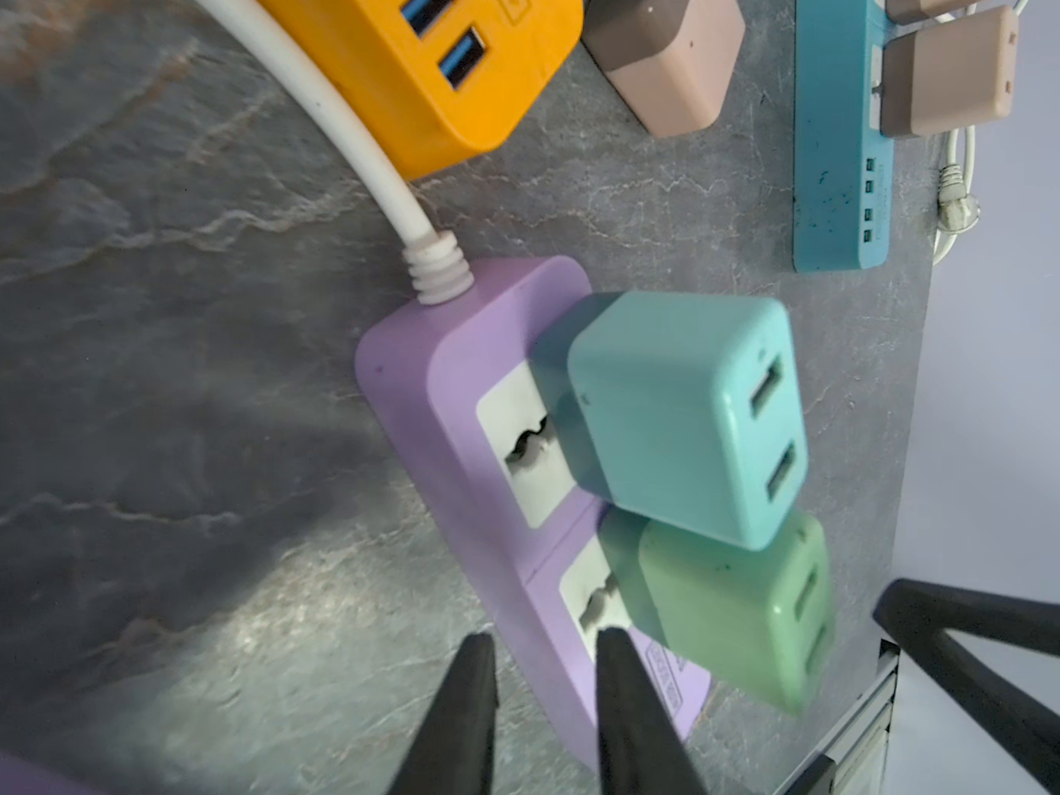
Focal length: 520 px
If the image is rotated 180 degrees, which side of the teal plug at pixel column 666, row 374 does the purple power strip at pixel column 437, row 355 end up on: right or left? Answer: right
From the camera's perspective, is 'to the left of the purple power strip' a wrong description of where the teal plug is? Answer: yes
